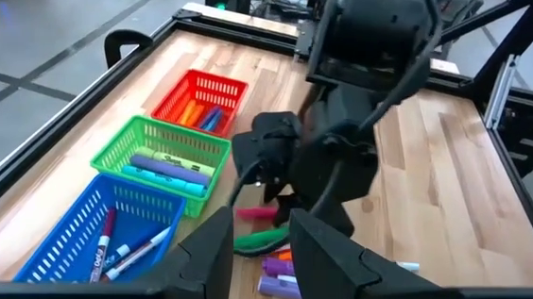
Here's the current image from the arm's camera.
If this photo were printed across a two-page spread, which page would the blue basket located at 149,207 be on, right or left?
Left
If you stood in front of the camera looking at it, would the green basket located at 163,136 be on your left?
No
